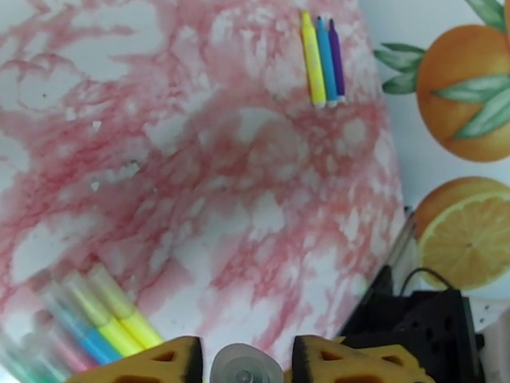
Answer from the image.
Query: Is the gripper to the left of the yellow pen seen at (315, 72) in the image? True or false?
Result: True
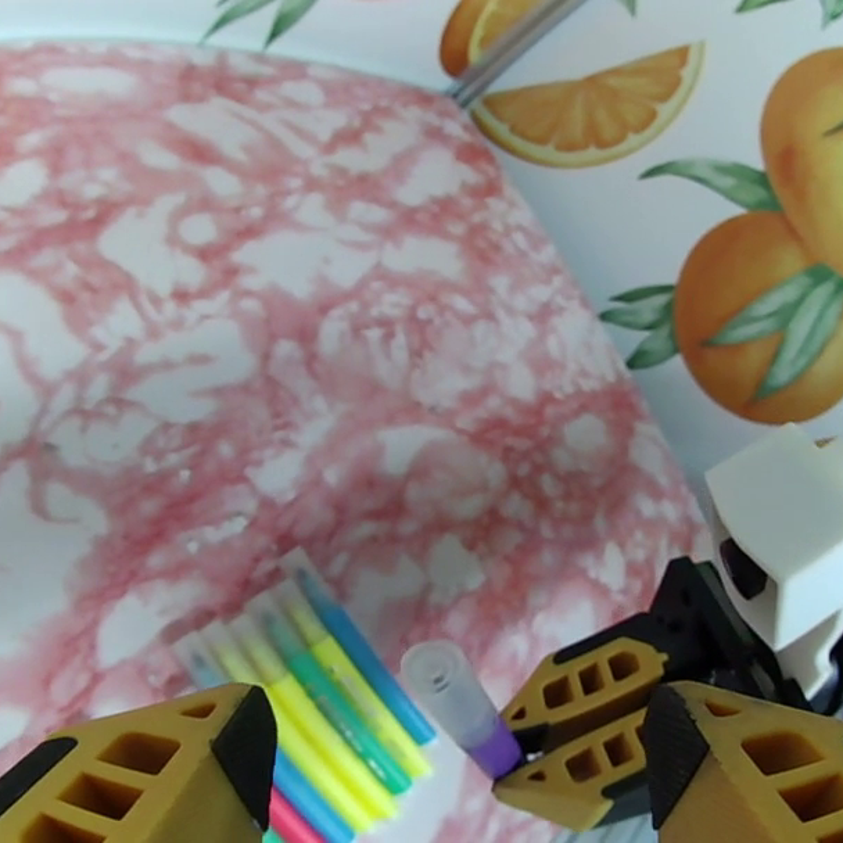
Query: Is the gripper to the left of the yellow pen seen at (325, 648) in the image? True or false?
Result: False
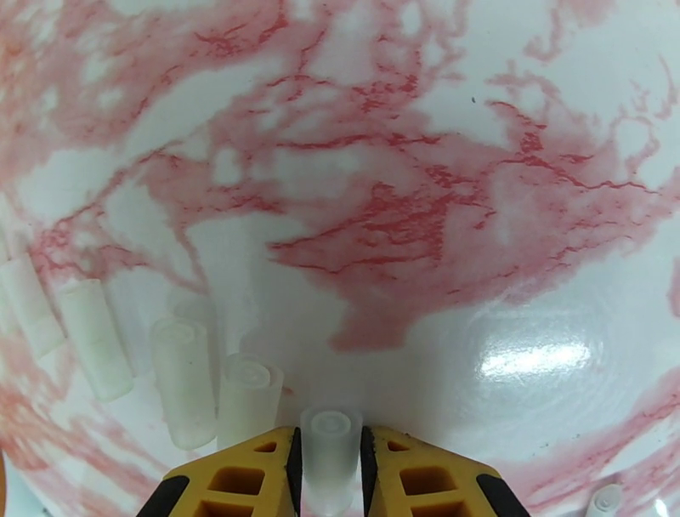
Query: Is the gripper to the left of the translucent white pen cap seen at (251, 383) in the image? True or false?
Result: False
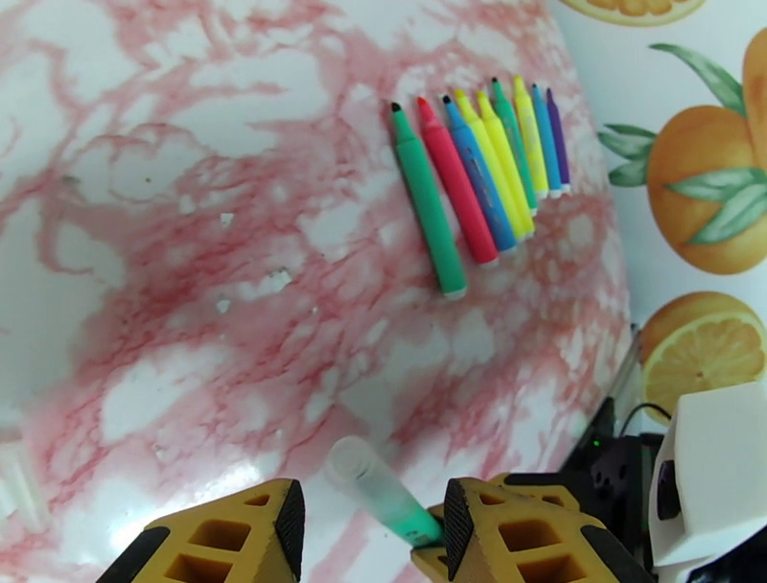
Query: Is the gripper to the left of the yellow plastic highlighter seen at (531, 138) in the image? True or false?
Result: True
